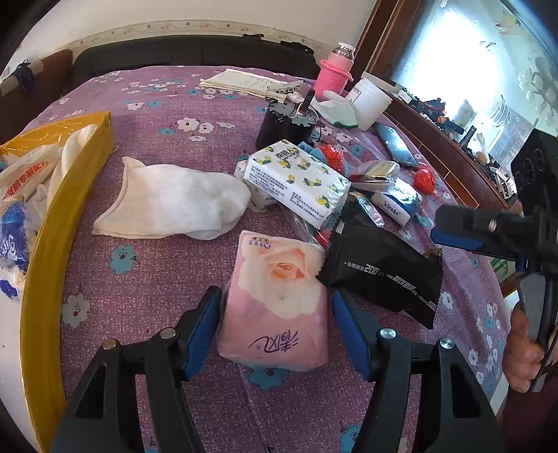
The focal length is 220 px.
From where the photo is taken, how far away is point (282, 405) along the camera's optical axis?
3.62 inches

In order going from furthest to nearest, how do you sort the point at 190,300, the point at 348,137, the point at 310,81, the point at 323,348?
the point at 310,81, the point at 348,137, the point at 190,300, the point at 323,348

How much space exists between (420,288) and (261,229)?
12.9 centimetres

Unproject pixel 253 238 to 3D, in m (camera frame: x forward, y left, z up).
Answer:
(0.127, 0.015, -0.003)

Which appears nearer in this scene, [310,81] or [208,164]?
[208,164]

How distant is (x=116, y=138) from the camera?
0.184 meters

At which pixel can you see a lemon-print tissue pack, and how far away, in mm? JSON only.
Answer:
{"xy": [296, 181], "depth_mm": 147}

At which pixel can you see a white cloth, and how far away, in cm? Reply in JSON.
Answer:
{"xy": [174, 201], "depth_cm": 12.8}

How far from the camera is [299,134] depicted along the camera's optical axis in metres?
0.210

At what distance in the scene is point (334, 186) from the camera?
0.159 meters

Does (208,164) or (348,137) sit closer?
(208,164)

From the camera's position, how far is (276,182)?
0.491 feet

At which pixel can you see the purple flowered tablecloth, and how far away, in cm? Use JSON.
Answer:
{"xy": [149, 278], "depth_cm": 11.6}

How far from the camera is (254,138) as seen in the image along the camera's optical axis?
0.250 meters

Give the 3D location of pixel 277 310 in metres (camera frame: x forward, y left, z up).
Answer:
(0.104, 0.000, -0.038)

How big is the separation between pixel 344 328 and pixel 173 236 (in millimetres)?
124

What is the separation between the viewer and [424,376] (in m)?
0.055

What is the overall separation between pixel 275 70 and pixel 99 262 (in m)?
1.579

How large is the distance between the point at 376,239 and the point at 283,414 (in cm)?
12.0

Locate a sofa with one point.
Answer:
(174, 56)

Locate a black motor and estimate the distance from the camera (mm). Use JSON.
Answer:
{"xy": [282, 125], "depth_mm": 202}

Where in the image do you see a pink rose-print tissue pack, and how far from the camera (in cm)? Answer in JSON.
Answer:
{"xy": [279, 300], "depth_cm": 10.7}

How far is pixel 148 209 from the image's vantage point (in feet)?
0.407
